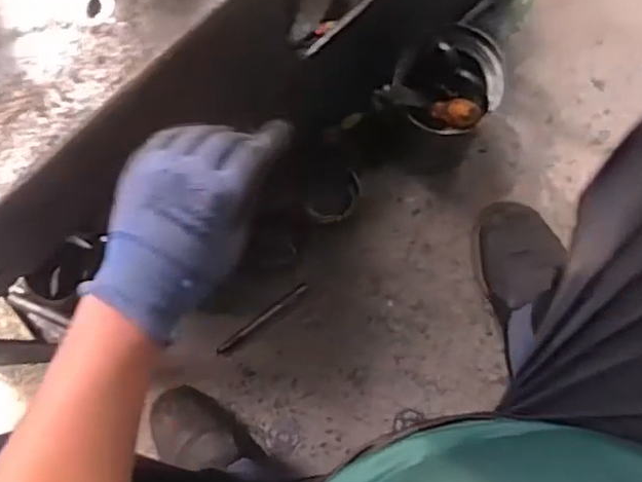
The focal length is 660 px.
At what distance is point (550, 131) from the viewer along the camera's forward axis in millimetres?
904

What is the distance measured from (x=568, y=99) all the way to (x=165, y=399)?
2.161 ft

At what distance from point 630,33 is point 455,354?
0.471 m

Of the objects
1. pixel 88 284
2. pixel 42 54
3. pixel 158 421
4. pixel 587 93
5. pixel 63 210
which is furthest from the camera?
pixel 587 93

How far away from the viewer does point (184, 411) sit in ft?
2.688

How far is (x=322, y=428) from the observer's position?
0.860 meters

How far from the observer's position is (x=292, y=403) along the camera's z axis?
2.851 feet

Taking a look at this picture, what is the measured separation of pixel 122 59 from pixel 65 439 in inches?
10.70

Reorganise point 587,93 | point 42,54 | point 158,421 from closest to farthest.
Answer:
point 42,54 → point 158,421 → point 587,93

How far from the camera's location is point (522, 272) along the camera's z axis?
802 millimetres

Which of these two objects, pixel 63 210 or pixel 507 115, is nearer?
pixel 63 210

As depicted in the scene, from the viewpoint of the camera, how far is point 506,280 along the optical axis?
0.813 metres

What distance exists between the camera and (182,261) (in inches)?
16.52

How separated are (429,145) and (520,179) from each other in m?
0.135

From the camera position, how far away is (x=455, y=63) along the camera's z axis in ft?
2.384

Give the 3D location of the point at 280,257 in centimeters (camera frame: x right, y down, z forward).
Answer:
(-5.4, 2.4, 83.2)

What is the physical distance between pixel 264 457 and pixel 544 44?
2.177 ft

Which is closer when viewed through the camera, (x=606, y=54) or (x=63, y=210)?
(x=63, y=210)

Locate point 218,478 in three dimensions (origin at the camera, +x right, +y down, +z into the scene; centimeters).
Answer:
(-9.8, 22.3, 58.6)

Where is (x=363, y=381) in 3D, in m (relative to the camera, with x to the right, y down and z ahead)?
(0.053, 0.191, 0.867)

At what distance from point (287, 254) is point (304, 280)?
5.7 centimetres

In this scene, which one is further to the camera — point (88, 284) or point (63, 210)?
point (63, 210)

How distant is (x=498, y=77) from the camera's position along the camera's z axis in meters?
0.763
